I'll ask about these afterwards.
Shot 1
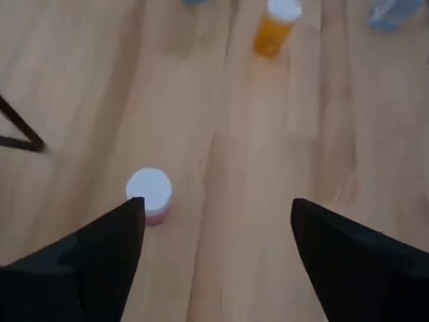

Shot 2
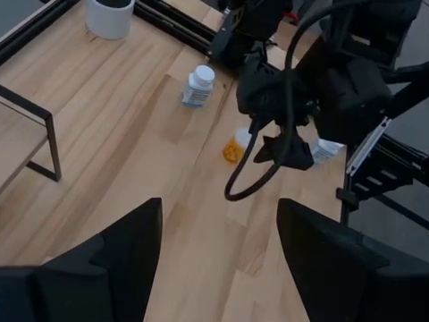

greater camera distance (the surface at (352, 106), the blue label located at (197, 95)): the blue label located at (197, 95)
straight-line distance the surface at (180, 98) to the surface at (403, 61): 312 cm
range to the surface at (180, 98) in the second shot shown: 61 cm
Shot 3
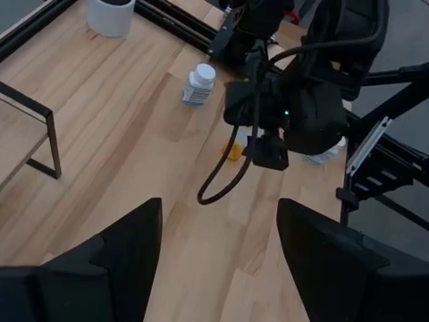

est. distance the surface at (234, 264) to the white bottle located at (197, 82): 34 cm
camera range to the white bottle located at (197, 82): 56 cm
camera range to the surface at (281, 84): 41 cm
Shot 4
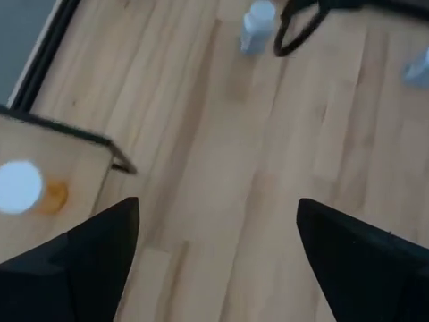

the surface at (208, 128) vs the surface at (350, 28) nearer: the surface at (208, 128)
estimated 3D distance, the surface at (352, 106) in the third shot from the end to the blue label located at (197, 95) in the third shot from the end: 34 cm
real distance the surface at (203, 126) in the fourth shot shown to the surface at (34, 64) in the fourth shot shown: 30 cm
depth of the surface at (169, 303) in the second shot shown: 43 cm
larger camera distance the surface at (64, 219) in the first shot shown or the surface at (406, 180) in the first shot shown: the surface at (406, 180) in the first shot shown
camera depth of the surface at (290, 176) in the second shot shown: 63 cm
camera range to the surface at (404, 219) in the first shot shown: 36 cm
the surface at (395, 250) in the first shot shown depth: 7 cm
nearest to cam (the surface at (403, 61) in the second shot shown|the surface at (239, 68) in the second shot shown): the surface at (239, 68) in the second shot shown
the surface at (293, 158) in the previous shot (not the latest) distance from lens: 66 cm
